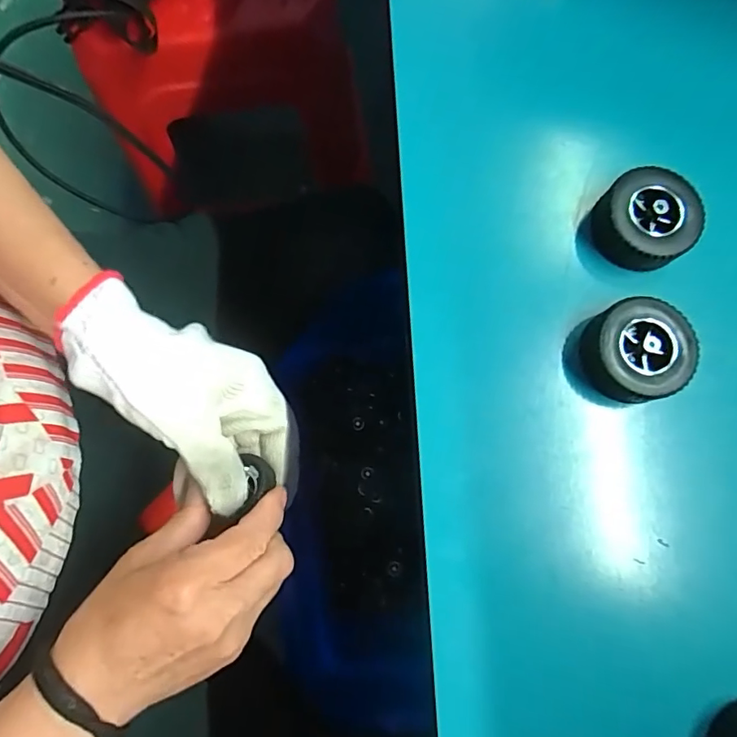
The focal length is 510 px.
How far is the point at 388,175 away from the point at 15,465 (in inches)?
18.78

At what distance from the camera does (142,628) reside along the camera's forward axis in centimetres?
21.9

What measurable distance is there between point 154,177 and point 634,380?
624mm

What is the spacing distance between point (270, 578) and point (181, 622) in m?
0.044

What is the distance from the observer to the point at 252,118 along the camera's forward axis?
601 mm

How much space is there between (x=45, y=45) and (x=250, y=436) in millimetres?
508

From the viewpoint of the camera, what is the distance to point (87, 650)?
223 millimetres

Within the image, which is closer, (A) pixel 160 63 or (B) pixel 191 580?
(B) pixel 191 580

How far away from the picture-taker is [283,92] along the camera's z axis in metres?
0.582

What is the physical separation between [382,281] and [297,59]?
0.871 ft

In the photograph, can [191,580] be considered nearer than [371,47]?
Yes

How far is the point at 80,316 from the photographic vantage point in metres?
0.259

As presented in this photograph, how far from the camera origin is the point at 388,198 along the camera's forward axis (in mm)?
611

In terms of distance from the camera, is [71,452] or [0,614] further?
[71,452]

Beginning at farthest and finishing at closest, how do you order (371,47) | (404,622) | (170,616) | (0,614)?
(404,622)
(371,47)
(0,614)
(170,616)

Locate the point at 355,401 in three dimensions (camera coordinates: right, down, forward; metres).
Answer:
(-0.024, 0.058, 0.903)

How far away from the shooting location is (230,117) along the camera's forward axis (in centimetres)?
60.3

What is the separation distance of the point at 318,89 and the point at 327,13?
0.251 feet

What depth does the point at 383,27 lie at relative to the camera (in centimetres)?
50.1

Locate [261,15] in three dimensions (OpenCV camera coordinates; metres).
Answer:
(-0.110, -0.362, 0.526)

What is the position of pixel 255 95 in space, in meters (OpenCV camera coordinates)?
(-0.129, -0.312, 0.587)

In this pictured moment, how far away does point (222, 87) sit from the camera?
1.907ft

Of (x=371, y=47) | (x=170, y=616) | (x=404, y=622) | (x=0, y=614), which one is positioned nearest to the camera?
(x=170, y=616)
